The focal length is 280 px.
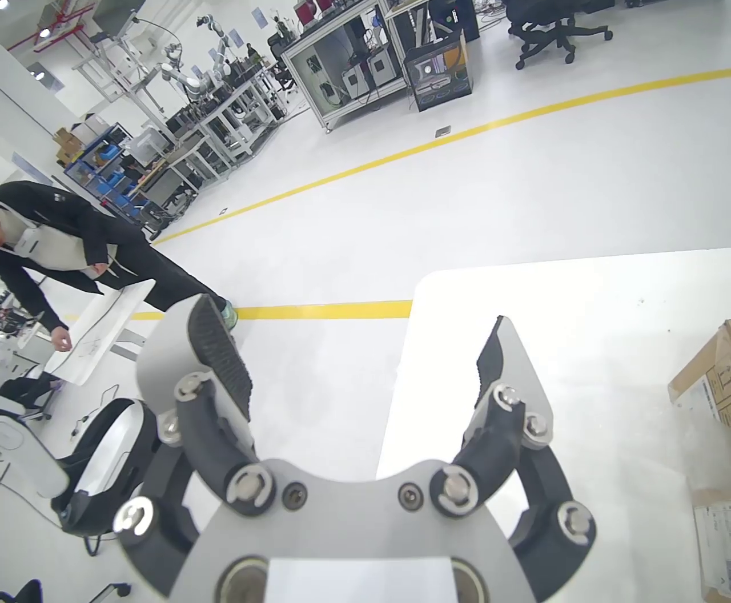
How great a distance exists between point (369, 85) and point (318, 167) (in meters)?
0.971

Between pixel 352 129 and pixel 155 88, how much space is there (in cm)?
393.3

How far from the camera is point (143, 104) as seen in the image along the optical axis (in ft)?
13.179

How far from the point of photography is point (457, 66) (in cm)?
207.5

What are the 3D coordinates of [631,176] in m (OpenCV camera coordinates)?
(1.257, -0.586, 1.144)

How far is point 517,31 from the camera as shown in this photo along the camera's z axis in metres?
1.877

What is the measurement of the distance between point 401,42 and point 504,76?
970 millimetres

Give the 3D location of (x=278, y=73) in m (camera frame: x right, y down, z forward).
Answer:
(-1.402, -4.148, 4.705)

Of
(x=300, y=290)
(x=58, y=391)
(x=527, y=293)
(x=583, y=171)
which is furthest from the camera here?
(x=58, y=391)

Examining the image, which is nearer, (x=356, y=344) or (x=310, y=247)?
(x=356, y=344)

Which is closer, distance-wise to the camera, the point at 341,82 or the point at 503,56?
the point at 503,56

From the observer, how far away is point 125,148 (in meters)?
4.023

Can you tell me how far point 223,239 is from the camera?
9.473 ft

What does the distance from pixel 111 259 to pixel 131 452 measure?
3.300ft

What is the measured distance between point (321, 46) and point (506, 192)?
8.549 feet

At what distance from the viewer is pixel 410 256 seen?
1.517 m

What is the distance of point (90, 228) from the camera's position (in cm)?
121.3

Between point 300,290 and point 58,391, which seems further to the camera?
point 58,391

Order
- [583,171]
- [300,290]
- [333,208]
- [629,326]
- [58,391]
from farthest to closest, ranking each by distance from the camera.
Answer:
1. [58,391]
2. [333,208]
3. [300,290]
4. [583,171]
5. [629,326]

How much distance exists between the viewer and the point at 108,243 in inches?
51.78

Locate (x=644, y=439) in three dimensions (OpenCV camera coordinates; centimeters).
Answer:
(35.5, 16.6, 30.4)

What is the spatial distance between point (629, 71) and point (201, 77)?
504.6 centimetres

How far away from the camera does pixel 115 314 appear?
137.7 centimetres
